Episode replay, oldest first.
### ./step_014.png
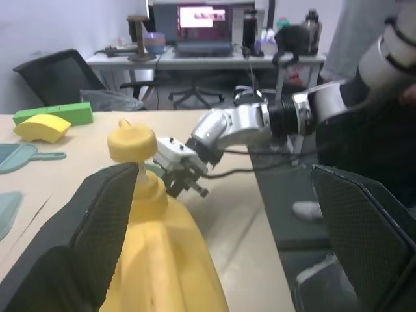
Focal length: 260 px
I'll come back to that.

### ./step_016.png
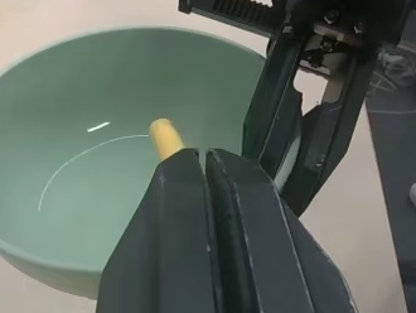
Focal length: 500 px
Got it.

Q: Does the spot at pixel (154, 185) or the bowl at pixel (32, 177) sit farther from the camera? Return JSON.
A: {"result": "bowl at pixel (32, 177)"}
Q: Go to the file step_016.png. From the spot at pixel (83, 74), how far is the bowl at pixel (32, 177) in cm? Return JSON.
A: {"result_cm": 4.8}
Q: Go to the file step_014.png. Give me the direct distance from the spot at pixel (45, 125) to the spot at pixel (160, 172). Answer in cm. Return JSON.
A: {"result_cm": 45.9}
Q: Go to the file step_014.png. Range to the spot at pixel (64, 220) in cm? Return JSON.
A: {"result_cm": 6.2}
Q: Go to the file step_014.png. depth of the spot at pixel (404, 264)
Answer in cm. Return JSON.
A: {"result_cm": 5.8}
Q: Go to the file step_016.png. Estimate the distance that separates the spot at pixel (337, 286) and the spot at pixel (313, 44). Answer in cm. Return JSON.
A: {"result_cm": 12.4}
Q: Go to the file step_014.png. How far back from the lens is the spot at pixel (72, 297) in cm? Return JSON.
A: {"result_cm": 6.0}
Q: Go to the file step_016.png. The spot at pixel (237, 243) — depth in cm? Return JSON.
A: {"result_cm": 6.5}
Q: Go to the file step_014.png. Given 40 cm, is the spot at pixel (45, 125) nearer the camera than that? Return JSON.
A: {"result": false}
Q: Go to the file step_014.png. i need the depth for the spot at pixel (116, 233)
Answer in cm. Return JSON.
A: {"result_cm": 7.9}
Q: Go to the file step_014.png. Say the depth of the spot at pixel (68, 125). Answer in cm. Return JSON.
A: {"result_cm": 66.6}
